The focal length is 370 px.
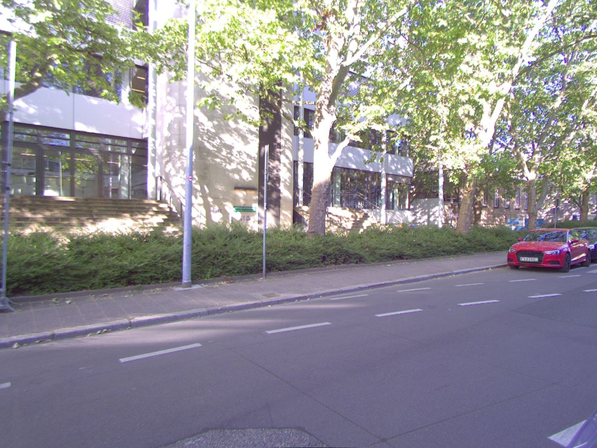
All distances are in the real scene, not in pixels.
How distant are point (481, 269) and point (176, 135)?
44.4 feet

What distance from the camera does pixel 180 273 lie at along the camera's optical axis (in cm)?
834

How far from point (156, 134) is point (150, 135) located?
1.43 m

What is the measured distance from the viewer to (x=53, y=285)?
695cm

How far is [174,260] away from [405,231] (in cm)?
1006

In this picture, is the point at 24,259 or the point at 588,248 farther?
the point at 588,248

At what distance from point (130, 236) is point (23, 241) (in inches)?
81.3

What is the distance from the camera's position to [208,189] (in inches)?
673

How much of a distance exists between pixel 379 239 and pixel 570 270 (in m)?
6.09

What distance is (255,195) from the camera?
18536 millimetres

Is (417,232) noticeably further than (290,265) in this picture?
Yes

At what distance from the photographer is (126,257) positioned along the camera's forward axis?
8.07 m

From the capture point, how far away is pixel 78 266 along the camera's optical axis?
741cm

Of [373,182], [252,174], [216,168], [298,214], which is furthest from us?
[373,182]

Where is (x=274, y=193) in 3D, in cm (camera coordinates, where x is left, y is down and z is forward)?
(122, -151, 1928)

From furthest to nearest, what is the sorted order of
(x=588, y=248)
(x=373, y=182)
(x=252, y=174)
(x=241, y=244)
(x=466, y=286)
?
(x=373, y=182), (x=252, y=174), (x=588, y=248), (x=241, y=244), (x=466, y=286)

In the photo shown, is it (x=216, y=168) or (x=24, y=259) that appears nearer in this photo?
(x=24, y=259)

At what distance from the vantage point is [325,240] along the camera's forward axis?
1129 centimetres

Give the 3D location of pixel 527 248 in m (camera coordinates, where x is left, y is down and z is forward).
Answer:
(-7.65, 0.79, 12.06)

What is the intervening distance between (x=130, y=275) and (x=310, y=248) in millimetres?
4862

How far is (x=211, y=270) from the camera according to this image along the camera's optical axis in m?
8.79

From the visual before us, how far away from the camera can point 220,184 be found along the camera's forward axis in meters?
17.4

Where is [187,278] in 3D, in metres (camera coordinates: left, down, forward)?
(2.38, 1.12, 8.08)
